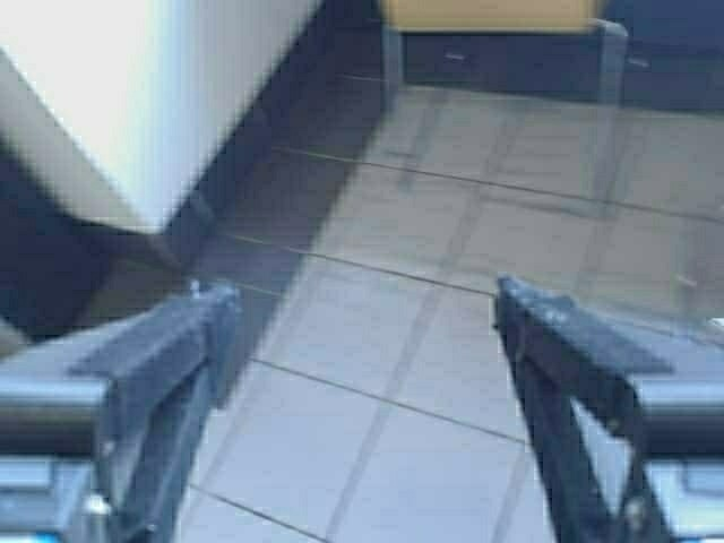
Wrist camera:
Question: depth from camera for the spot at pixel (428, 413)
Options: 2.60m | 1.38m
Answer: 1.38m

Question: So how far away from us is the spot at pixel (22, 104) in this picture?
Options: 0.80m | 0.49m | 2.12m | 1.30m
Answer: 1.30m

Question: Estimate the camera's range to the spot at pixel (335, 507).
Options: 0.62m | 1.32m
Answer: 1.32m

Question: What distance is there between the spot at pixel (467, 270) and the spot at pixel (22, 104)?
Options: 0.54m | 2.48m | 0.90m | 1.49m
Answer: 0.90m

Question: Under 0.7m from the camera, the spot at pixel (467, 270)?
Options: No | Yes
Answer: No

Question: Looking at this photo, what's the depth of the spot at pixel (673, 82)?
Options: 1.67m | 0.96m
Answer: 1.67m

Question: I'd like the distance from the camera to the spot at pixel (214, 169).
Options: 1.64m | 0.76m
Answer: 1.64m

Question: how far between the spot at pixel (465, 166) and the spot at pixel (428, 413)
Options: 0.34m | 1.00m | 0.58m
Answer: 0.58m

